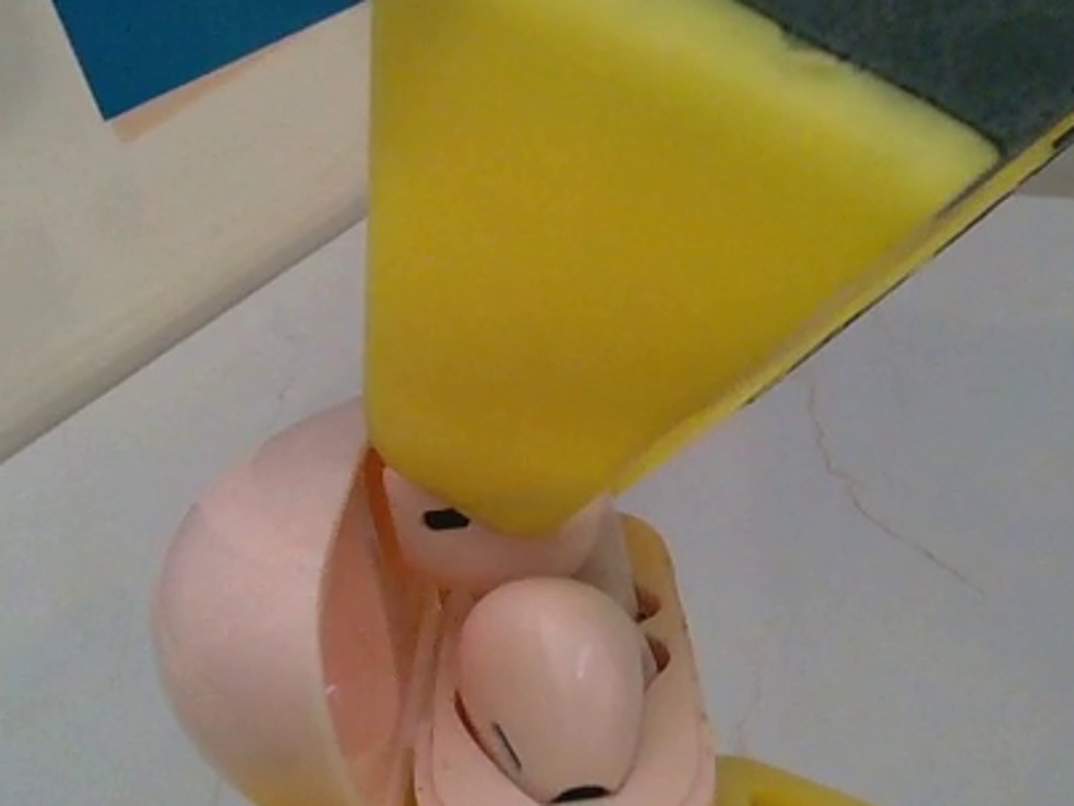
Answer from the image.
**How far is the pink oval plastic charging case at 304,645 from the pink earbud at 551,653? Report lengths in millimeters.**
15mm.

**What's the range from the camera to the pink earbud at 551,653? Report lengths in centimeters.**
7cm.

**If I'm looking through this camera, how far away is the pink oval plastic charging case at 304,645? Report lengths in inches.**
2in.

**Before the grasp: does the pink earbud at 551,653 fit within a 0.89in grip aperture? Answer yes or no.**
Yes.

